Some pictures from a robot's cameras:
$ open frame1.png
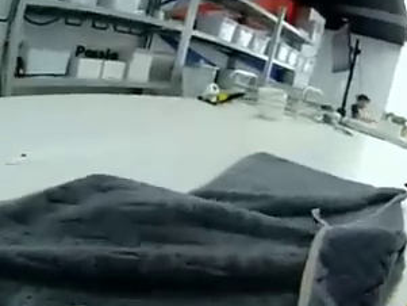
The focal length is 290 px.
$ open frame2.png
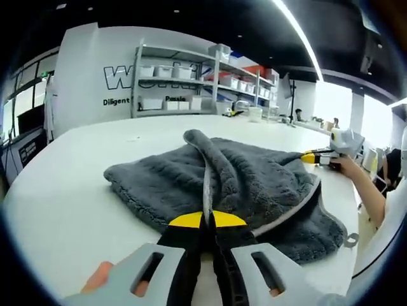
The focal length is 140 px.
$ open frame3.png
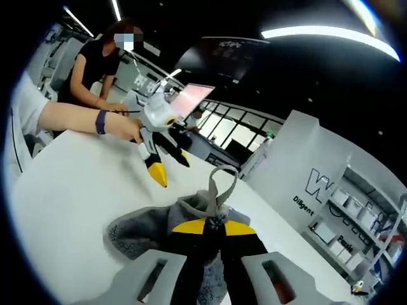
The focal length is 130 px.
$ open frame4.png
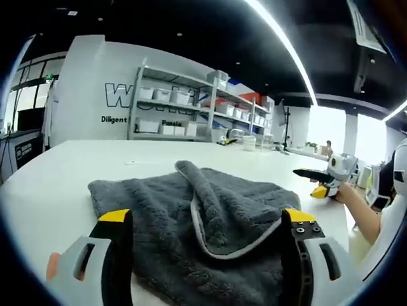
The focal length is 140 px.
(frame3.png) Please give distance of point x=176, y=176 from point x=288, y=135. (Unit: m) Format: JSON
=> {"value_m": 2.727}
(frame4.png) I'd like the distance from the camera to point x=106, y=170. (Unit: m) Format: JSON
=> {"value_m": 0.296}
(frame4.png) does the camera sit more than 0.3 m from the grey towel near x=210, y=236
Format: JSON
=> {"value": false}
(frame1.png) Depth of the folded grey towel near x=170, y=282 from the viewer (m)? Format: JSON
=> {"value_m": 0.163}
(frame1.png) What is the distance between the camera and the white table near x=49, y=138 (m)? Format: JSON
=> {"value_m": 0.434}
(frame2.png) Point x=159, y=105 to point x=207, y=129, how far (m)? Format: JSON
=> {"value_m": 1.961}
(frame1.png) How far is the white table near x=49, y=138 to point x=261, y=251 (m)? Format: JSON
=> {"value_m": 0.396}
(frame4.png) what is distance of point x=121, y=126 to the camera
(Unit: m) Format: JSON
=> {"value_m": 2.129}
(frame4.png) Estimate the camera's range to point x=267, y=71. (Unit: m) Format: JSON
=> {"value_m": 2.999}
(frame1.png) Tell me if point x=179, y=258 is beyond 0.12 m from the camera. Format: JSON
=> {"value": true}
